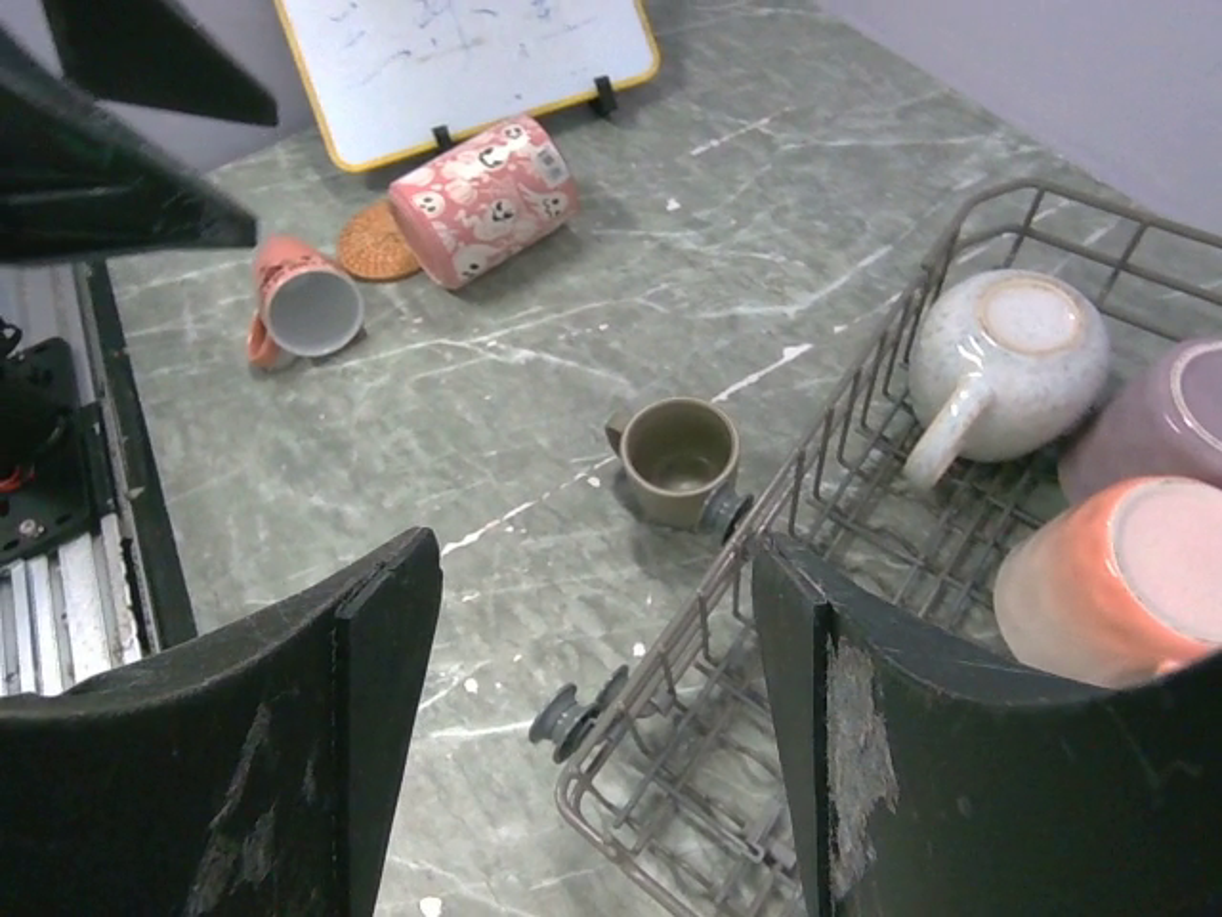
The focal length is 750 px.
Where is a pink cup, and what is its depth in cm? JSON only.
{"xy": [499, 191], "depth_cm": 52.7}
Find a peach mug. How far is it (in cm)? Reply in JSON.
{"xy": [1104, 600], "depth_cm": 29.9}
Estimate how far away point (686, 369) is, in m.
0.51
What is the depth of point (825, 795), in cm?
10.4
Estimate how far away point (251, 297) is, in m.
0.61
